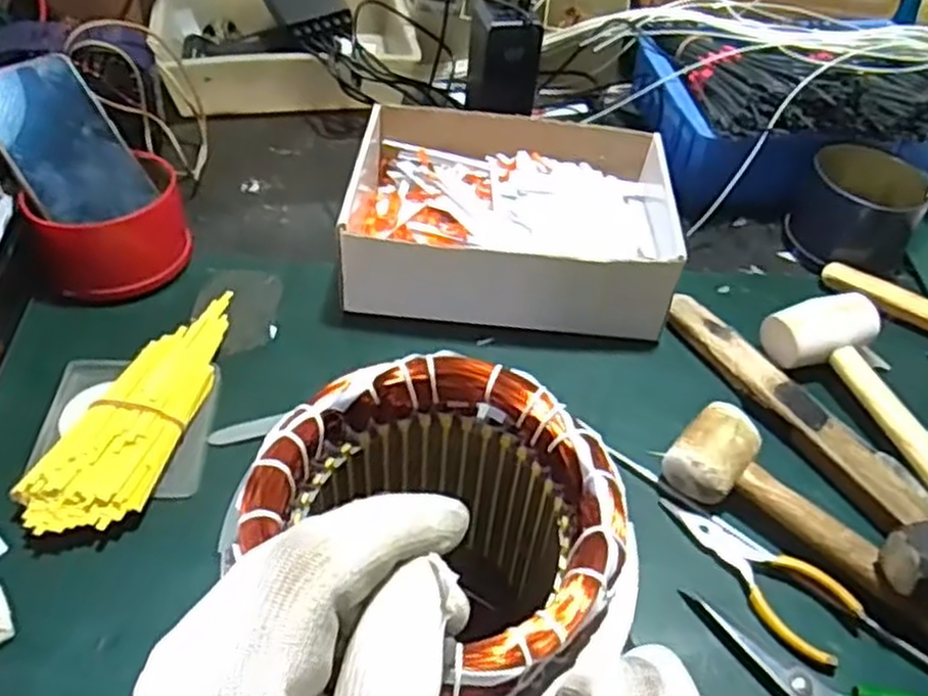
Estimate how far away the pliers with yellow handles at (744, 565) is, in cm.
45.7
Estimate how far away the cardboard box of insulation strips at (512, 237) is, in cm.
62.3
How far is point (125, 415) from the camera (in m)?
0.482
